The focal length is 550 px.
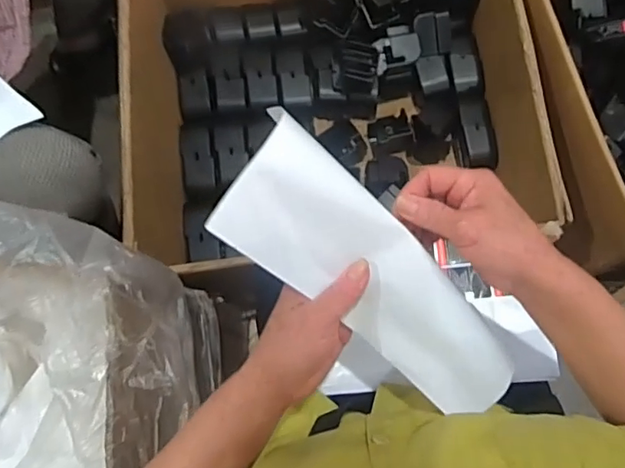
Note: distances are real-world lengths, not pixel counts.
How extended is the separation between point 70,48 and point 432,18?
0.67 metres

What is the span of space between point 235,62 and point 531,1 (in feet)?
1.71

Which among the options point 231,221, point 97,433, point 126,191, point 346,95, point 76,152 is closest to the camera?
point 231,221

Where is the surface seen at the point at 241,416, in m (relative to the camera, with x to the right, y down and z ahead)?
(-0.046, 0.118, 0.366)

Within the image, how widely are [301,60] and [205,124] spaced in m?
0.21

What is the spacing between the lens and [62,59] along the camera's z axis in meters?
1.11

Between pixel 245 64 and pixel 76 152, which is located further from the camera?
pixel 245 64

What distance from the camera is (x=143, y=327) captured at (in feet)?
1.54

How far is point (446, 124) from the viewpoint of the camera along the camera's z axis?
37.85 inches

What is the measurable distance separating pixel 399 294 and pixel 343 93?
68.0 centimetres

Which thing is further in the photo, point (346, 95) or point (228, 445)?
point (346, 95)

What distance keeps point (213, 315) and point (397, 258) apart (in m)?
0.36

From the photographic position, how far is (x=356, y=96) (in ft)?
3.32

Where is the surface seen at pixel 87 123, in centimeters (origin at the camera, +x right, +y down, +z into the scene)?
(-43.7, -21.7, 112.1)

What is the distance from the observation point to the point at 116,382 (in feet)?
1.48

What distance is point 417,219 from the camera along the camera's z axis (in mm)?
384

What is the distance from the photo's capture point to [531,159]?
2.561 ft

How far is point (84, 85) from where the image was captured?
1.13m

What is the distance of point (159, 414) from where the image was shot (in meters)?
0.47

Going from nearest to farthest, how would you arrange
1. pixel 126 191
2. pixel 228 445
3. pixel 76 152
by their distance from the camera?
pixel 228 445 → pixel 76 152 → pixel 126 191

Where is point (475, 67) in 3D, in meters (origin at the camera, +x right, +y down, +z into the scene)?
(0.304, -0.312, 1.004)

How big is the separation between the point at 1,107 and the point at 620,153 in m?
0.87

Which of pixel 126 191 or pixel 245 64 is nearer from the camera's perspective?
pixel 126 191
